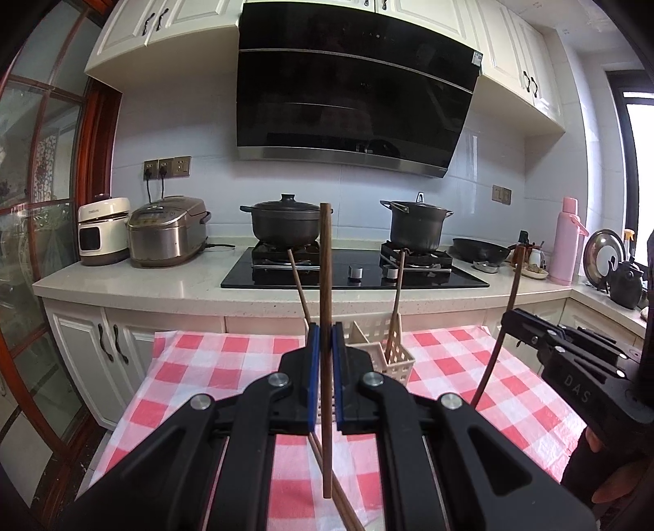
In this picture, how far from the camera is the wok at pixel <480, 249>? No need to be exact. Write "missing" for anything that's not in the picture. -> The camera is separated from the wok at pixel <480, 249> by 100 cm.
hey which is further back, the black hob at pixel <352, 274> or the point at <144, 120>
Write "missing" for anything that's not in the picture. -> Between the black hob at pixel <352, 274> and the point at <144, 120>, the object deeper in the scene is the point at <144, 120>.
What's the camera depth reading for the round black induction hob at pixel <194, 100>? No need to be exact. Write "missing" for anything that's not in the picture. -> missing
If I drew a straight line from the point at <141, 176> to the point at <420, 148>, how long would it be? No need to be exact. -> Straight-line distance, the point at <141, 176> to the point at <420, 148>: 128 cm.
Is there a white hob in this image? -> No.
